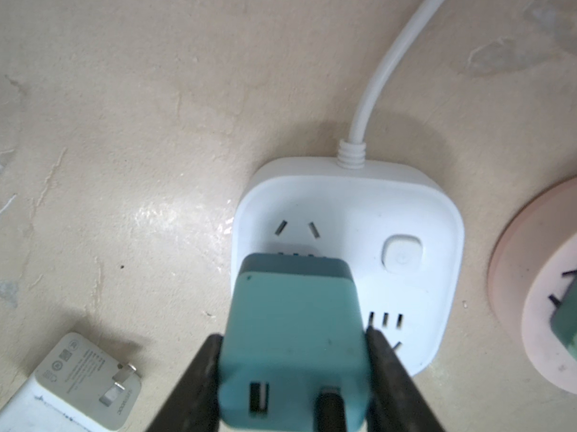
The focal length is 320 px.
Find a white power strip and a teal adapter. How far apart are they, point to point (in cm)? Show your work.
White power strip: at (375, 217), depth ≈ 12.7 cm
Teal adapter: at (293, 353), depth ≈ 8.1 cm
Difference in the image plane ≈ 4.2 cm
Depth difference = 12.7 - 8.1 = 4.6 cm
Distance = sqrt(difference in the image plane^2 + depth difference^2) = sqrt(4.2^2 + 4.6^2) = 6.2 cm
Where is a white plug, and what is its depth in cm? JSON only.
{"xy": [65, 412], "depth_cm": 16.5}
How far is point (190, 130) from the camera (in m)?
0.151
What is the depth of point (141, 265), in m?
0.174
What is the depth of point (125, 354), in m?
0.194
